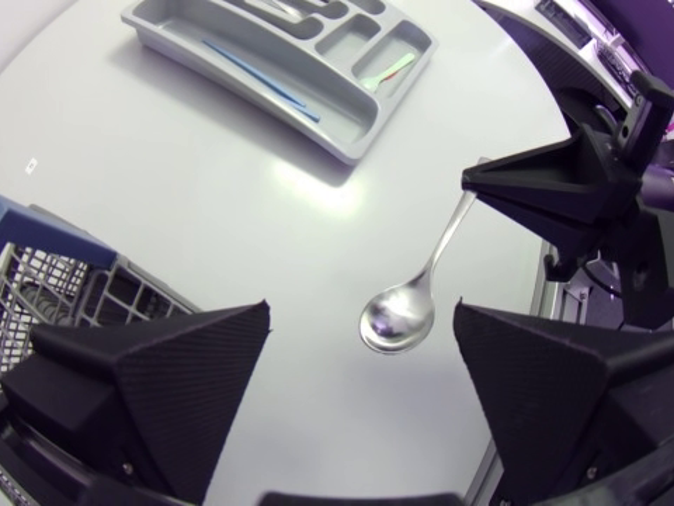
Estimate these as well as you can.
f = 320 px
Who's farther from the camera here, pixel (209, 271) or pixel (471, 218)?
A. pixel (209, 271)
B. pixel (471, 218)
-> B
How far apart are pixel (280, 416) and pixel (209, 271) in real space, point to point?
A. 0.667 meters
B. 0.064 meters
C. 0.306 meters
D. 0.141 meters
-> D
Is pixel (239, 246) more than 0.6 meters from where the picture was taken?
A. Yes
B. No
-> B
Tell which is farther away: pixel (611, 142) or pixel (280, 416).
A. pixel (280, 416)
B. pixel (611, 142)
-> A
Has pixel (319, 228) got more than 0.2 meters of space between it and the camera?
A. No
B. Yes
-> B
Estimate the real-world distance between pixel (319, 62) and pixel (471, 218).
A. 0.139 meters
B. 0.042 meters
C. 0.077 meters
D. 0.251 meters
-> D
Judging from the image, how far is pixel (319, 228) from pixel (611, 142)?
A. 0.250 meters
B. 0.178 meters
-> A
